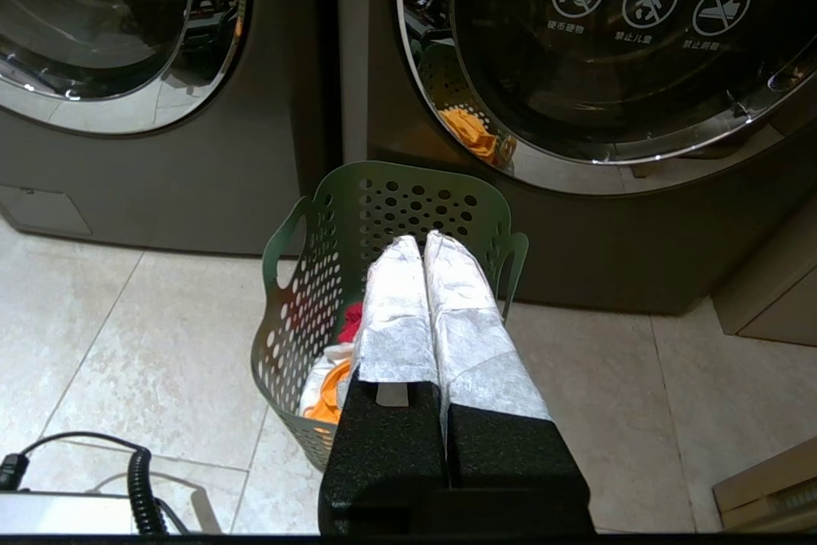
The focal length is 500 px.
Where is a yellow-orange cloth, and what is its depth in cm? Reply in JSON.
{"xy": [462, 121], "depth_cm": 65.8}
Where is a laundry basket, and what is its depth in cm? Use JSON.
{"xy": [381, 201], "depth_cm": 77.8}
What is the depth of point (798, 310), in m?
0.852
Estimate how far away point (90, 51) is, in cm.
67.3
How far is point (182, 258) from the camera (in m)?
0.987
